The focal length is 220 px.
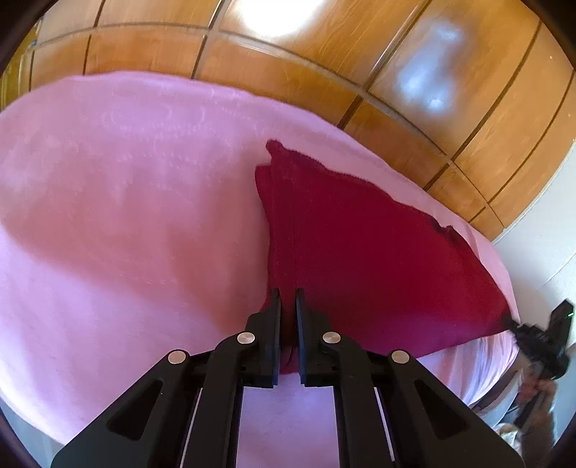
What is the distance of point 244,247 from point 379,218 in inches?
6.49

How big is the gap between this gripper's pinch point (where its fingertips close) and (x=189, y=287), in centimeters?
6.5

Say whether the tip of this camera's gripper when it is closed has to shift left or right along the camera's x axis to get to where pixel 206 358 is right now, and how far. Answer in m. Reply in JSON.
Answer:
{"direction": "left", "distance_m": 0.031}

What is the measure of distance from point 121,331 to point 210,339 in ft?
0.185

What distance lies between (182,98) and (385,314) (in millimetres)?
426

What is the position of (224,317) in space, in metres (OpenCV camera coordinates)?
(-0.041, 0.051, 0.131)

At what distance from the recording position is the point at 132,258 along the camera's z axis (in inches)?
4.86

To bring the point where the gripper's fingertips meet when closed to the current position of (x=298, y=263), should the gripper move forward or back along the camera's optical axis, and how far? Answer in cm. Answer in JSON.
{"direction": "forward", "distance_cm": 3.9}

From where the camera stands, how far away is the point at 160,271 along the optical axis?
129 mm

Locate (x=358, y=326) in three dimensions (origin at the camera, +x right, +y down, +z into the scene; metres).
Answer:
(0.054, 0.068, 0.156)

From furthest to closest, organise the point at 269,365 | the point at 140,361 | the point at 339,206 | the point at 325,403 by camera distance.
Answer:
the point at 339,206 → the point at 325,403 → the point at 140,361 → the point at 269,365

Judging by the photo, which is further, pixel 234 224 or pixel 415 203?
pixel 415 203

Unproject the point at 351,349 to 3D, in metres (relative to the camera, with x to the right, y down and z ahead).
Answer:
(0.022, 0.039, 0.069)

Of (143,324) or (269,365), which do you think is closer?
(269,365)

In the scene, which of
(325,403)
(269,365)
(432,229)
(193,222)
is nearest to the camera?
(269,365)

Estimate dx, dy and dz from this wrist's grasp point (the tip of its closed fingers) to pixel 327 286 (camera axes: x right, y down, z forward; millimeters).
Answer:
(30, 2, 37)

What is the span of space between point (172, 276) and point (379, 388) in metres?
0.134

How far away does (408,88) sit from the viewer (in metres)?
0.403

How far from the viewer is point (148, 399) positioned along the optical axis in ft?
0.145

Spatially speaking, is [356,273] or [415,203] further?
[415,203]

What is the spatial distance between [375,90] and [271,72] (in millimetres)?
253

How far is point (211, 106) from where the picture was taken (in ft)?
1.005

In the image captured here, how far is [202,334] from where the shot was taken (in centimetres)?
11.7

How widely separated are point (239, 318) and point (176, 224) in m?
0.087

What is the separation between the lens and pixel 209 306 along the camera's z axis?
0.131 metres

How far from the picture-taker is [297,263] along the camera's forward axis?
0.169m

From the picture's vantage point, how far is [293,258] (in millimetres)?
168
